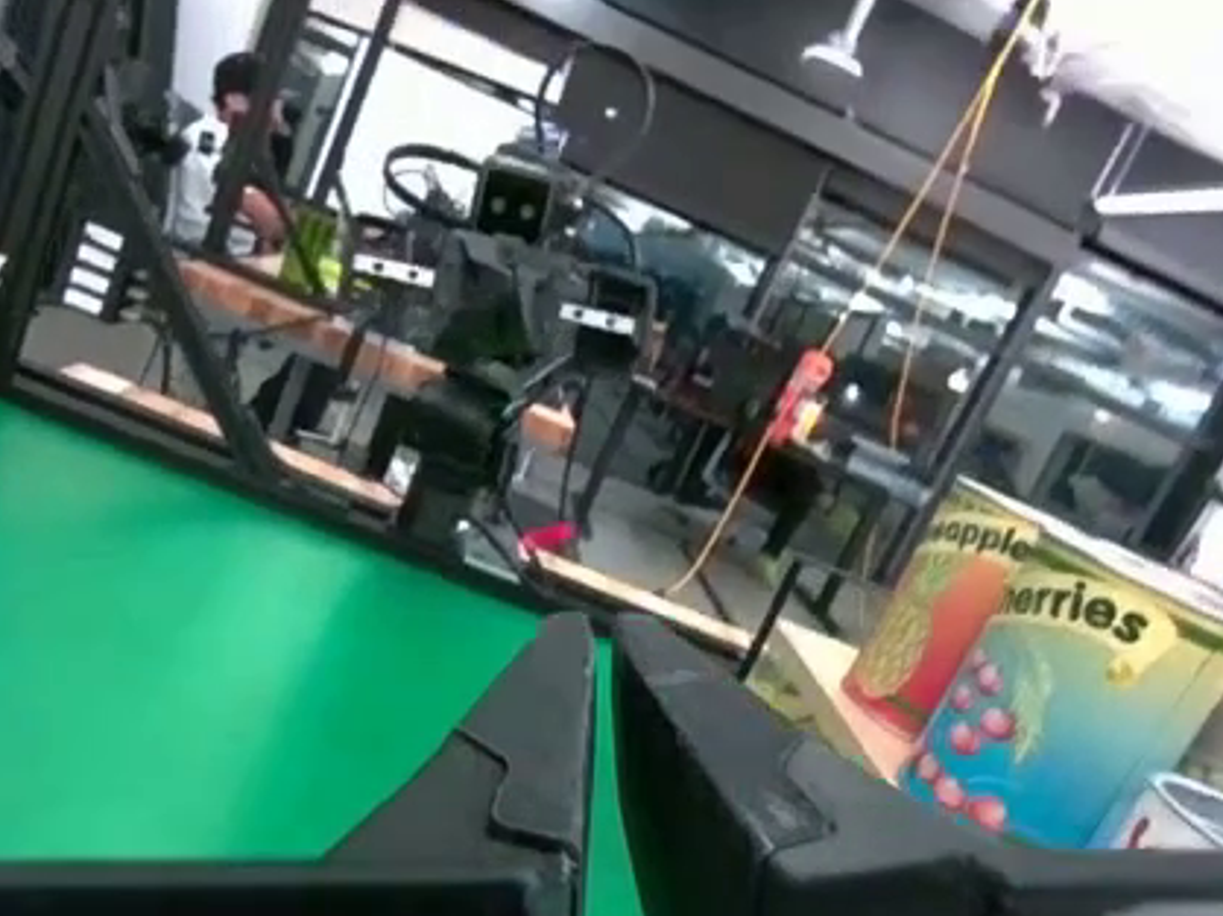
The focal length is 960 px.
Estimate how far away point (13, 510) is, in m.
0.58
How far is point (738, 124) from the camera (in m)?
4.51
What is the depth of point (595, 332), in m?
0.56
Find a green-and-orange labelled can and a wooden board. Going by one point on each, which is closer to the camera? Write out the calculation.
Green-and-orange labelled can: pixel (981, 534), depth ≈ 36.6 cm
Wooden board: pixel (317, 323), depth ≈ 176.9 cm
Compare the depths: 36.6 < 176.9
Closer to the camera: green-and-orange labelled can
